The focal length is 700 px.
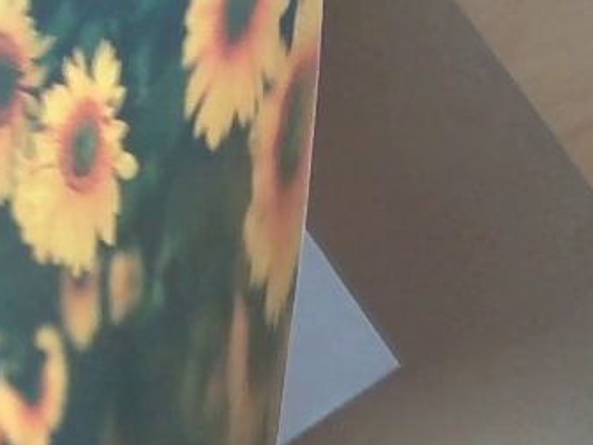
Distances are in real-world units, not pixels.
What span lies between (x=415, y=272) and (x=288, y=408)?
48 mm

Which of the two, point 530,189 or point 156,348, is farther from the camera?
point 156,348

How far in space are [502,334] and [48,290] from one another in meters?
0.133

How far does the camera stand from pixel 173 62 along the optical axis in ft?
0.656

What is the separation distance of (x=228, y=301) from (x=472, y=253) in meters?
0.064

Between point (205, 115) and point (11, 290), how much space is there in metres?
0.086

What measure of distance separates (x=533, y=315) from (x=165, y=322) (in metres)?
0.096

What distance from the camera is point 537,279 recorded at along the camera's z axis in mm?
159

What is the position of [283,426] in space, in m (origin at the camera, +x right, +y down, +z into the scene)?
(-0.003, 0.053, 0.177)

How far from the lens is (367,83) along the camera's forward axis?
0.588ft

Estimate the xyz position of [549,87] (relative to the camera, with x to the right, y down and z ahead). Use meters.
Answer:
(0.057, -0.030, 0.164)

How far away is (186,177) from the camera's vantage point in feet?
0.639

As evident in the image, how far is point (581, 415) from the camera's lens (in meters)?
0.152

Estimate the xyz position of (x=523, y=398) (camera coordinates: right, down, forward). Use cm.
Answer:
(5.1, 4.0, 15.7)

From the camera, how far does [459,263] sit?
0.543 ft

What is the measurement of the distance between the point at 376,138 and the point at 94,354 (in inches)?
4.03

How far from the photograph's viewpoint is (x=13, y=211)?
0.216 meters

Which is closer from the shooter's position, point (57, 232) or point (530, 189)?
point (530, 189)

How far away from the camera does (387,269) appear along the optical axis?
171 mm

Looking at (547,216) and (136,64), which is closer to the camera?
(547,216)

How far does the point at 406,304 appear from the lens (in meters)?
0.169
